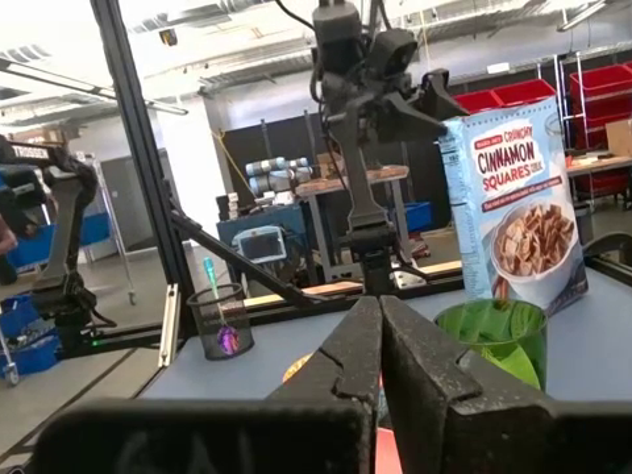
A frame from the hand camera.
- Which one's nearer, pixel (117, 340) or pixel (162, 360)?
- Pixel (162, 360).
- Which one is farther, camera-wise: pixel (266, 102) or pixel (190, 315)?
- Pixel (266, 102).
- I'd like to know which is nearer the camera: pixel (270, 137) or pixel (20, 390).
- Pixel (20, 390).
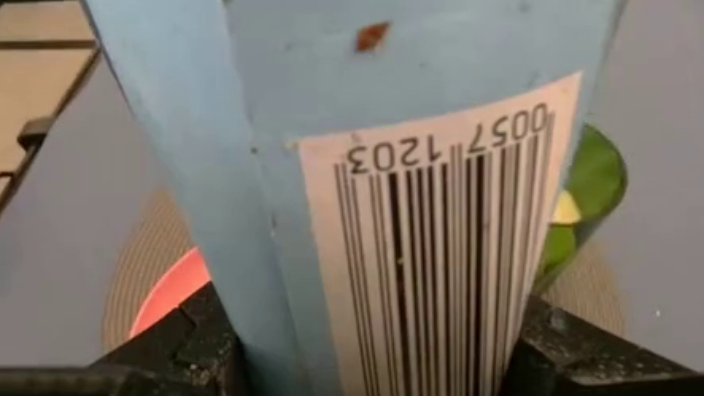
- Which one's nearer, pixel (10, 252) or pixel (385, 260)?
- Pixel (385, 260).
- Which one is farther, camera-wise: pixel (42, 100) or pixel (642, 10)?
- Pixel (42, 100).
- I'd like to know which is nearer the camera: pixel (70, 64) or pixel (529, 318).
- Pixel (529, 318).
